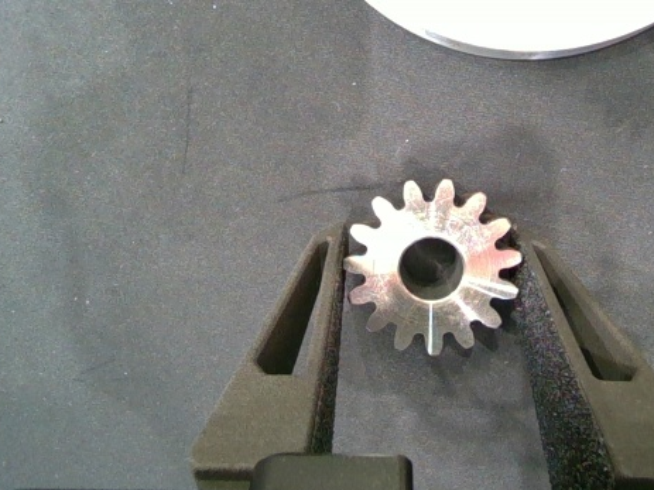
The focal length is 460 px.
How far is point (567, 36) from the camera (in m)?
0.12
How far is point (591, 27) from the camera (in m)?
0.12
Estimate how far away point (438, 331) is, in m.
0.11
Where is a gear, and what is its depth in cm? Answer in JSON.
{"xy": [431, 263], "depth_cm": 12.7}
